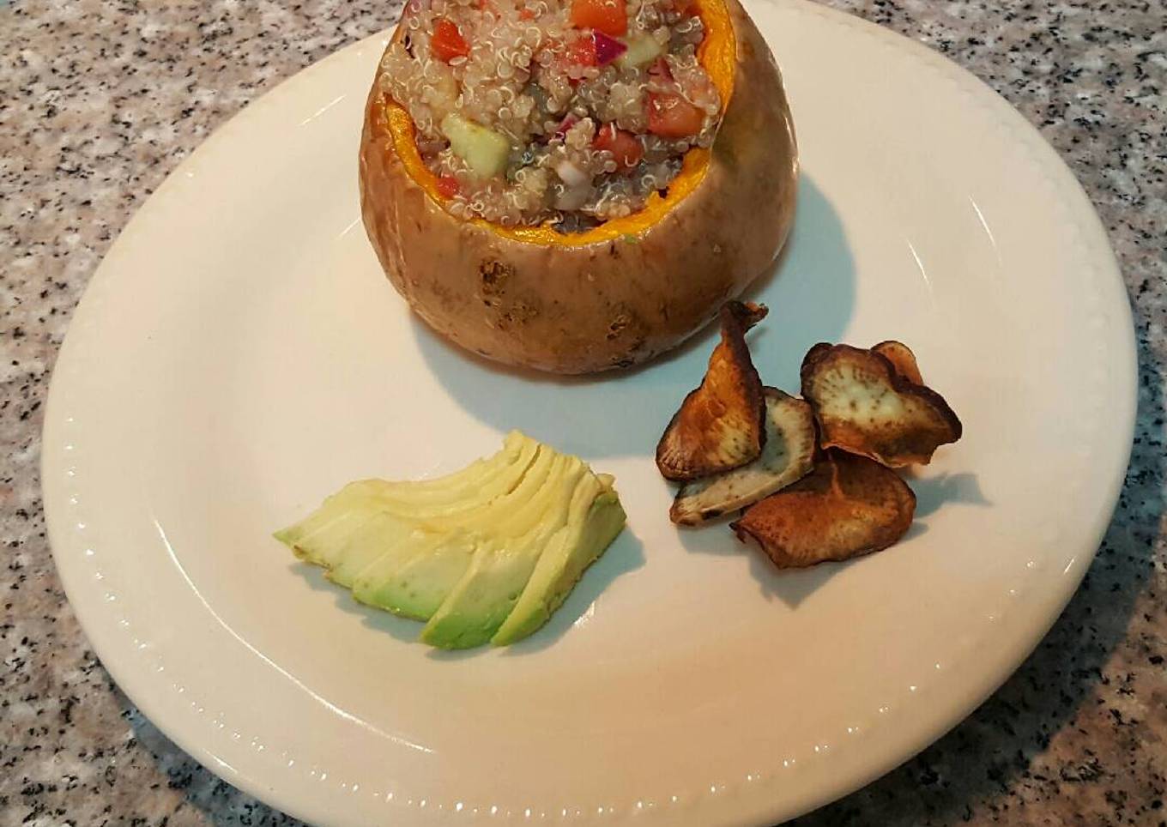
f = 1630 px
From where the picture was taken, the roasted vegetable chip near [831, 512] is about 15.1 inches away.
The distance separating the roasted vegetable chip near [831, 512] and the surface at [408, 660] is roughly 4.2 inches.
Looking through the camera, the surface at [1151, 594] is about 15.8 inches away.
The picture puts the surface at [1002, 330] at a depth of 16.3 inches.
